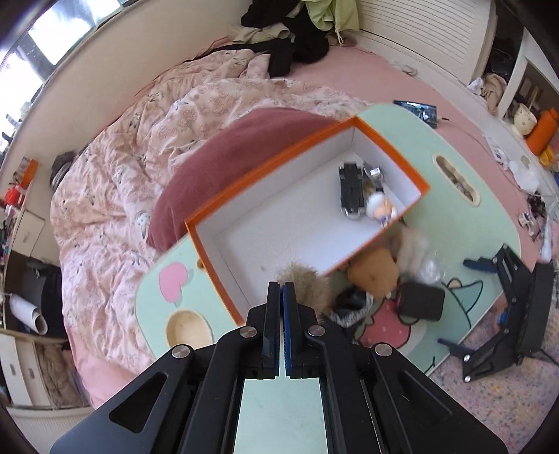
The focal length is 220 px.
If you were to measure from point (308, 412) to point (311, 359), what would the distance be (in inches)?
8.86

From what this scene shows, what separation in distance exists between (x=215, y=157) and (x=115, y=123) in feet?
2.400

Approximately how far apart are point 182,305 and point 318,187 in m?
0.245

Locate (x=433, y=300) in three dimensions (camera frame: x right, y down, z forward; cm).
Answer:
(17.3, 7.4, 18.4)

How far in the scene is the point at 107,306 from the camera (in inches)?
17.23

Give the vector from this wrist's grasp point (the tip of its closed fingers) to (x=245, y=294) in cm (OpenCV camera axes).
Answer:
(-3.9, 3.8, 12.3)

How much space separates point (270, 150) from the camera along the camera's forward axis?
1.001 feet

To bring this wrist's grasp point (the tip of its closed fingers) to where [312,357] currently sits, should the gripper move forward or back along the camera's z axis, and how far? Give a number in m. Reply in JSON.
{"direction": "back", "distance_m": 0.067}

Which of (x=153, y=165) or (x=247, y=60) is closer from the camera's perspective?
(x=153, y=165)

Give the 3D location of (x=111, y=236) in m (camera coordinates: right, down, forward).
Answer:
(-0.544, 0.009, 0.556)

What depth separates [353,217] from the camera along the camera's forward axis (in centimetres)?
24.7

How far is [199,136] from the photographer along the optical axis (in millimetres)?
511

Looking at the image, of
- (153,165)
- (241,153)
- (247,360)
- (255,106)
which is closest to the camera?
(247,360)

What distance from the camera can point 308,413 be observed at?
0.196m

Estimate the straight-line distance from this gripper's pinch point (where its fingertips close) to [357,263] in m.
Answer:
0.117

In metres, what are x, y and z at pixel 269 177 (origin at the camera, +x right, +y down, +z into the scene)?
(-0.009, -0.066, 0.242)

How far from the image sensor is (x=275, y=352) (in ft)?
0.220

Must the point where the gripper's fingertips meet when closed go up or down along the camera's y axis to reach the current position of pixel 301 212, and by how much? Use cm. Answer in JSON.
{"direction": "up", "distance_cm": 6.2}

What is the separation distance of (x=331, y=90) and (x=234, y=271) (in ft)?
2.104

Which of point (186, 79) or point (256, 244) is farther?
point (186, 79)

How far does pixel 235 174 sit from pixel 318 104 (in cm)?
44.4

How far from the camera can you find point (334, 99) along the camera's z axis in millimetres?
563

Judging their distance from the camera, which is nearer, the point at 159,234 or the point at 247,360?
the point at 247,360

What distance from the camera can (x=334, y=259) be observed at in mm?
244

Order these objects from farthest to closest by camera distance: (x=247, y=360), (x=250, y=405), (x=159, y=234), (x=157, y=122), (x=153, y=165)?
1. (x=157, y=122)
2. (x=153, y=165)
3. (x=159, y=234)
4. (x=250, y=405)
5. (x=247, y=360)

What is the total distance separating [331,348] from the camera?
2.44 inches

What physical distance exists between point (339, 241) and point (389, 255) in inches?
2.47
